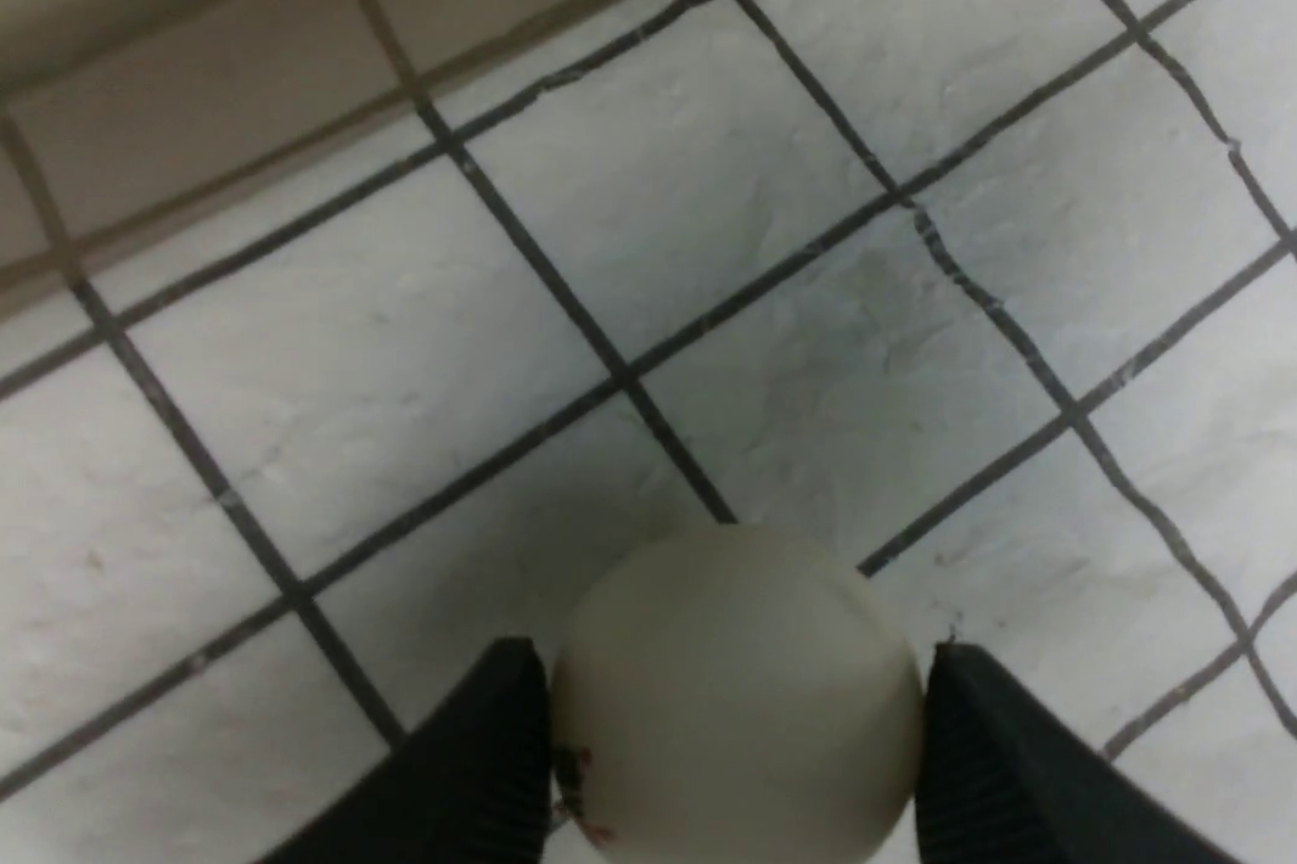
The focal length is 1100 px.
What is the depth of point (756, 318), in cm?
16.0
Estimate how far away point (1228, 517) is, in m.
0.168
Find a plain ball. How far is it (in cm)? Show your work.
Position in the image: (737, 691)
Edges: (552, 701), (922, 701)
Apparent size = 922 - 552 = 370 px
Real size ~ 3.8 cm
Depth = focal length * real size / apparent size = 1100 * 3.8 / 370 = 11.3 cm
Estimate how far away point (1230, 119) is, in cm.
18.8
